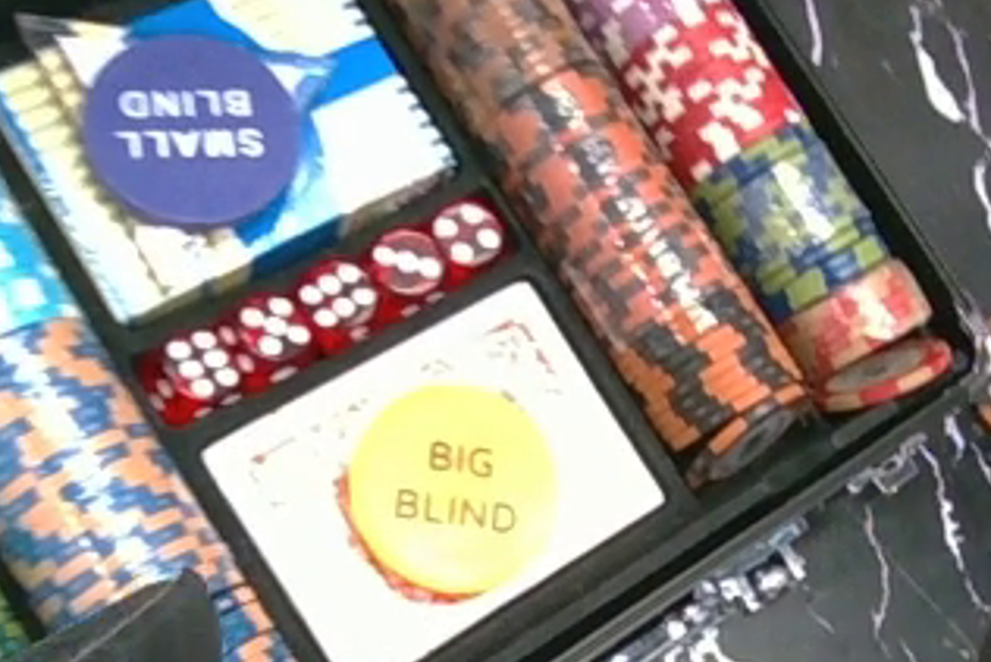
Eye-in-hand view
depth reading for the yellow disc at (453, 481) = 30.7 cm
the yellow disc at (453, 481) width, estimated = 4.6 cm
